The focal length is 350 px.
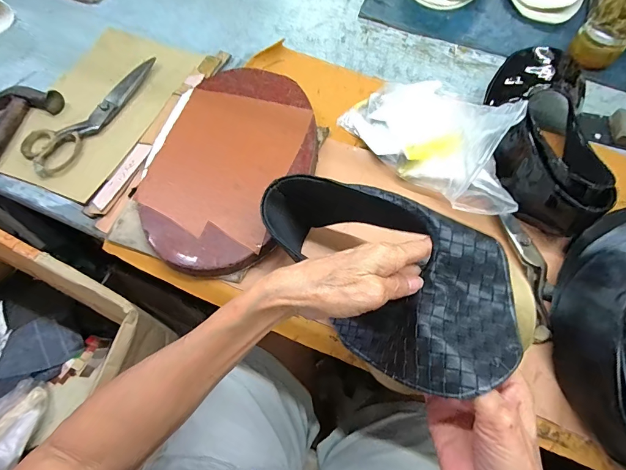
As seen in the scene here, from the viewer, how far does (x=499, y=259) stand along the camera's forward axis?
27.5 centimetres

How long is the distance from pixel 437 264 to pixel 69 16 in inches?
28.22

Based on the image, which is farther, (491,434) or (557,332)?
(557,332)

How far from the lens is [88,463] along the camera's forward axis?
229 mm

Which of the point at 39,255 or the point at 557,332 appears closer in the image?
the point at 557,332

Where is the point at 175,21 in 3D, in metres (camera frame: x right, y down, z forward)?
(-0.241, -0.373, 0.617)

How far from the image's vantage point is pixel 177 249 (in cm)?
38.0

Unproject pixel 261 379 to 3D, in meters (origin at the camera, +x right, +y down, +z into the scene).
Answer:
(-0.075, 0.208, 0.507)

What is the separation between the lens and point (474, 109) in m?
0.42

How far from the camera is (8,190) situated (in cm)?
44.4

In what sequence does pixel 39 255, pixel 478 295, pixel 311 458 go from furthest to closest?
pixel 311 458, pixel 39 255, pixel 478 295

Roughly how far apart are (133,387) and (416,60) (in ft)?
1.90

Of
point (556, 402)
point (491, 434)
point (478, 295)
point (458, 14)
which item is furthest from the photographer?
point (458, 14)

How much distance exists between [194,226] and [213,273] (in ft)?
0.20

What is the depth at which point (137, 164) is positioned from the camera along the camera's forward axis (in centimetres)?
45.7

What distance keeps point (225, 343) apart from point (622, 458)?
1.098 feet

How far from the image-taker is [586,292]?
1.150 feet

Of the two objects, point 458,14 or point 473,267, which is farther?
point 458,14

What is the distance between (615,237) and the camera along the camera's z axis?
37.2 cm

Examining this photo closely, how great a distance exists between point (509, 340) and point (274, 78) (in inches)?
17.14

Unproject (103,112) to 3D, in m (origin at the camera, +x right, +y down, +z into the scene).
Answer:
(-0.294, -0.172, 0.493)

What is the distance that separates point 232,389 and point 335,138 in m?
0.37

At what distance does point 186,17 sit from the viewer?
0.62m
